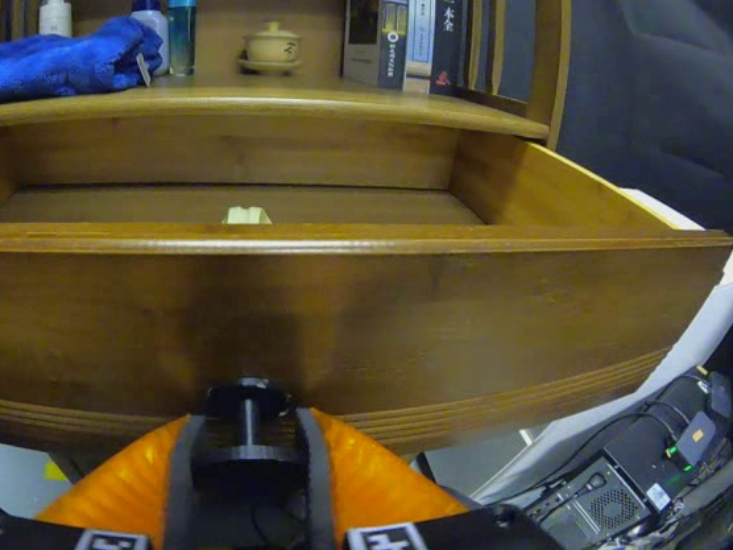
Query: What's the range from the camera to the spot at pixel (187, 129)?
Result: roughly 15.0 inches
Query: What's the range from the camera to the drawer at (239, 311)?
Result: roughly 5.2 inches
Query: What's the range from the camera to the white bottle at (56, 5)?
Result: roughly 13.2 inches
Query: What's the range from the camera to the spot at pixel (218, 323)?
Result: roughly 5.2 inches
Query: What's the range from the camera to the saucer at (269, 67)?
Result: roughly 19.7 inches
Query: What's the range from the camera to the crumpled blue cloth at (54, 63)?
Result: roughly 9.5 inches
